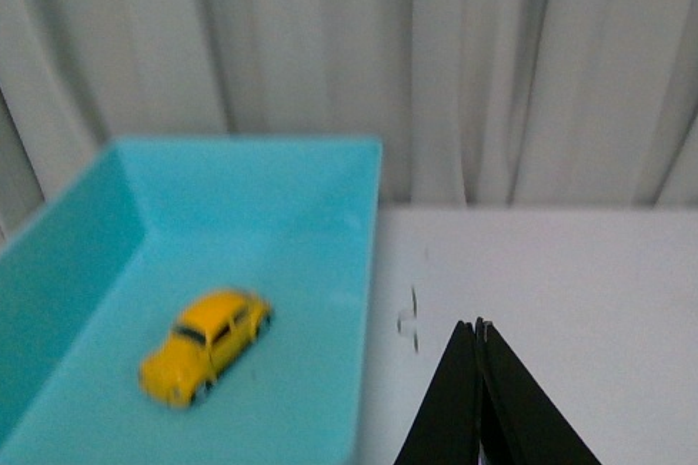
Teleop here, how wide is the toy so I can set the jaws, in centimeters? Roughly 4.7 centimetres.
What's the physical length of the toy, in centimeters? Roughly 9.4 centimetres.
